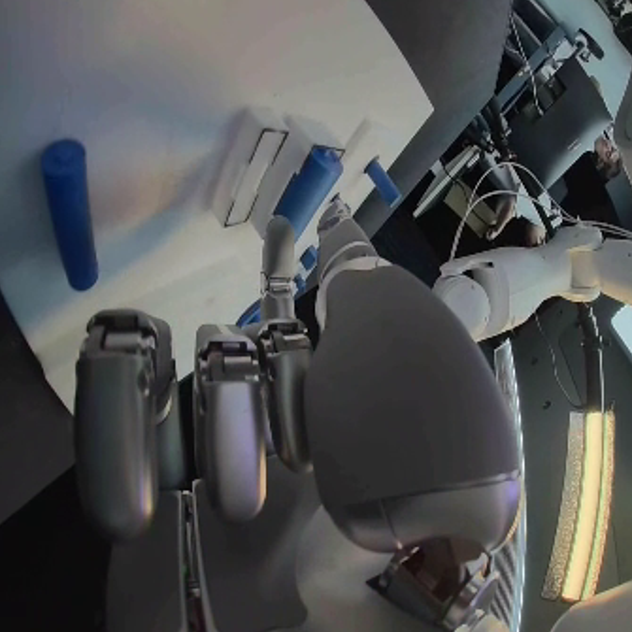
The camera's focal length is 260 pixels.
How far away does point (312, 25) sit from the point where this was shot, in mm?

About 81mm from the camera.

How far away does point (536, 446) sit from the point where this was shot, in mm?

About 1514mm from the camera.

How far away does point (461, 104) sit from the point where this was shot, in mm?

About 339mm from the camera.

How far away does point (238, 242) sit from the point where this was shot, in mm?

About 187mm from the camera.

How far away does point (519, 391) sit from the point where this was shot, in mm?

About 2098mm from the camera.

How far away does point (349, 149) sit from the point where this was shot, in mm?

About 188mm from the camera.

